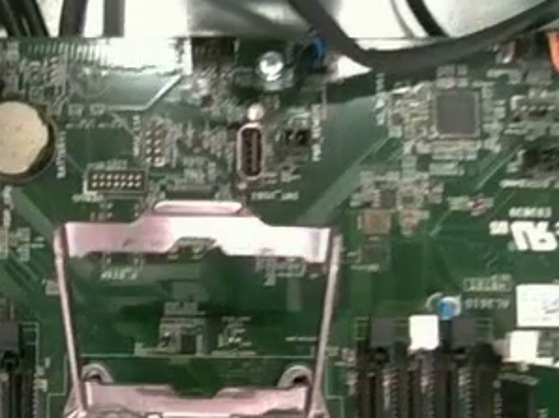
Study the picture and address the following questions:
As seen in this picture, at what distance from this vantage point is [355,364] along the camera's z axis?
0.203m

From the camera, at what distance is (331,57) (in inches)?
8.43

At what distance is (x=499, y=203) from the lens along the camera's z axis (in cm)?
21.3

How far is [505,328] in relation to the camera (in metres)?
0.209

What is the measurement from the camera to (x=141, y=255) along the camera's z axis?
7.93 inches

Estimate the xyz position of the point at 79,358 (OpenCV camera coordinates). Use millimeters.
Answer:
(-53, 40, 192)

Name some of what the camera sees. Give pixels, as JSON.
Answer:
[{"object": "cpu cover", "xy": [199, 237]}]

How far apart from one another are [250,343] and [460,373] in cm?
5.6

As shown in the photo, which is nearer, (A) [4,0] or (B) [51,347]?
(B) [51,347]

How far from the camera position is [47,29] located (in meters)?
0.221

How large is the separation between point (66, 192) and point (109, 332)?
0.133ft

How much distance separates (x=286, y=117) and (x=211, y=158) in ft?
0.078

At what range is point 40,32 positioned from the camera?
0.218m

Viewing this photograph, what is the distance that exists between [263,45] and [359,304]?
0.251 feet

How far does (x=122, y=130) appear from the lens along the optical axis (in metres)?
0.206

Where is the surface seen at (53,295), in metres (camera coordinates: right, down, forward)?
(-0.062, 0.024, 0.198)
